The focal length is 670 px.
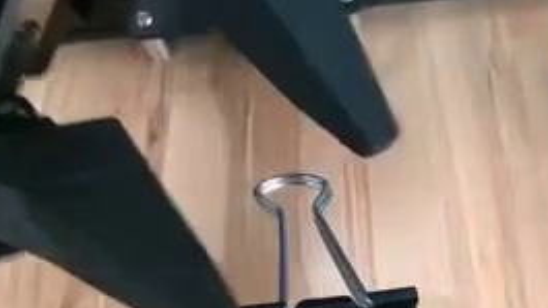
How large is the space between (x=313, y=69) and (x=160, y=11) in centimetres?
24.0

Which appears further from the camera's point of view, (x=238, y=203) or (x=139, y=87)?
(x=139, y=87)

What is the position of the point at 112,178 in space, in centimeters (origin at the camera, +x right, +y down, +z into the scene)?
(-3.4, 0.6, 14.3)

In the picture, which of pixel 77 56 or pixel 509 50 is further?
pixel 77 56

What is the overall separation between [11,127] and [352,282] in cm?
8.1

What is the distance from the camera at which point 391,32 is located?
34.7 cm

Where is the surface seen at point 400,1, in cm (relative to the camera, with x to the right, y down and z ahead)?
(6.4, -7.7, 35.5)

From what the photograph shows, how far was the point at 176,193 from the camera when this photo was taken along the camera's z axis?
316mm

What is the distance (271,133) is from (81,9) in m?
0.180

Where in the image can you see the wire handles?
(300, 242)

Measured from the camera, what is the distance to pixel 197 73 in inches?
13.98

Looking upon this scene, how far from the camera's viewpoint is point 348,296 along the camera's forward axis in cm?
12.1

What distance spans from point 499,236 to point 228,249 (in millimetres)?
115

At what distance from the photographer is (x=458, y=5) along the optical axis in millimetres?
349

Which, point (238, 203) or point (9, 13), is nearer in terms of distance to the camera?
point (9, 13)

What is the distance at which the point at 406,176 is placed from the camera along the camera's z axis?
298mm

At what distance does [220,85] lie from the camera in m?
0.347

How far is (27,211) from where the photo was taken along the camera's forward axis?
0.444 feet
